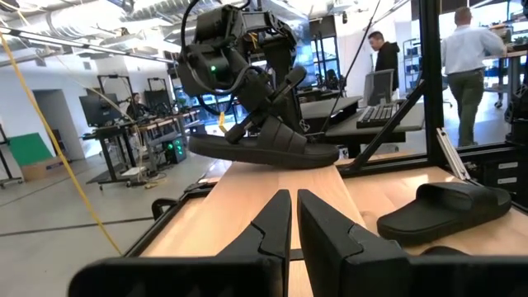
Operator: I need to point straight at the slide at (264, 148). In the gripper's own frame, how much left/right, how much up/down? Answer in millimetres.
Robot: left: 14; down: 94
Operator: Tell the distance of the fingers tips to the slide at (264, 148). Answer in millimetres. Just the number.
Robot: 340
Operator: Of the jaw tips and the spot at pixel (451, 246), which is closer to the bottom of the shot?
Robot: the spot at pixel (451, 246)
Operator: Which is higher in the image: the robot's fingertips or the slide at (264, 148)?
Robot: the slide at (264, 148)
